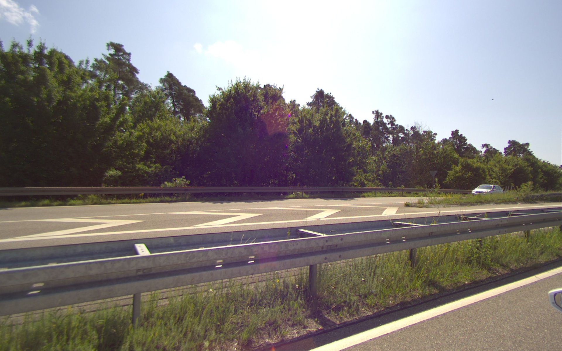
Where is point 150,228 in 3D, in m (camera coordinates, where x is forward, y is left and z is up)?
(7.32, 3.37, -1.23)

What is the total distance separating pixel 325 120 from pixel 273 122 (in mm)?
5678

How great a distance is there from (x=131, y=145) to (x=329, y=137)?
49.9ft

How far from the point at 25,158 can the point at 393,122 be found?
248 feet

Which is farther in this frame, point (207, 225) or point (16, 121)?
point (16, 121)

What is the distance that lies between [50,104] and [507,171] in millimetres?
65351

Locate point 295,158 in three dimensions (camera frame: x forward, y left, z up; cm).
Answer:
(2635, -114, 165)

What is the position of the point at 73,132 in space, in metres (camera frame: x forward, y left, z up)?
(15.27, 11.09, 2.32)

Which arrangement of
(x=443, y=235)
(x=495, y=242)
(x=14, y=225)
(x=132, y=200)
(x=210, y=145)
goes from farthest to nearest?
1. (x=210, y=145)
2. (x=132, y=200)
3. (x=14, y=225)
4. (x=495, y=242)
5. (x=443, y=235)

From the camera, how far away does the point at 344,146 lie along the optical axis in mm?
26175

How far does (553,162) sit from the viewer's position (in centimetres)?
6407

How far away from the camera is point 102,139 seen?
52.1 feet

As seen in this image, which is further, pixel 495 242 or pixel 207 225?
pixel 207 225

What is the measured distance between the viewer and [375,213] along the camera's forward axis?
1138cm

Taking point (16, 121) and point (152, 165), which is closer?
point (16, 121)

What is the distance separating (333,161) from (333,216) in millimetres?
17280

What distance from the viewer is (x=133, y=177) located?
16970 mm

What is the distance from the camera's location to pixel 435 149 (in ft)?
175

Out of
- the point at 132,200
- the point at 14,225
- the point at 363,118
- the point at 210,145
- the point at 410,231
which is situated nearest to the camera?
the point at 410,231

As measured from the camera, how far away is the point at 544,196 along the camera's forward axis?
2230 cm

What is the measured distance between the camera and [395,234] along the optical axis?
3898 mm

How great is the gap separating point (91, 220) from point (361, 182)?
78.0ft

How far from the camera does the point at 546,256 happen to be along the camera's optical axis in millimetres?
5634
